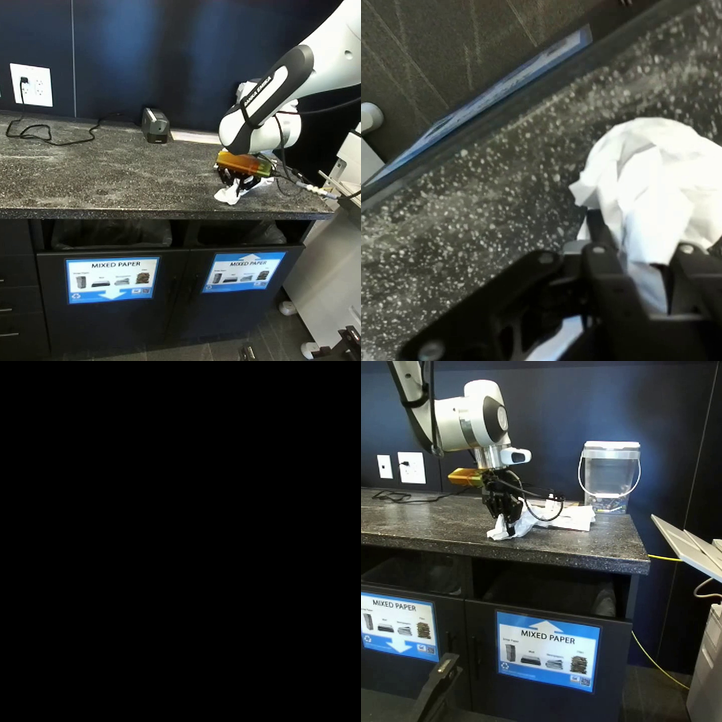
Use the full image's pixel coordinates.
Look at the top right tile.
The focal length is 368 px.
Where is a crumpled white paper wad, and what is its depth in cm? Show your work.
Position in the image: (673, 170)
Edge pixels: (589, 152), (712, 245)
Apparent size = √((712 - 589)² + (245 - 152)²) = 154 px
Real size ≈ 6.1 cm
Depth = focal length × real size / apparent size = 368 × 6.1 / 154 = 14.6 cm
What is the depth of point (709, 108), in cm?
14.9
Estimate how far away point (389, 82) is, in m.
1.009
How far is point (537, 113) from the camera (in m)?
0.156
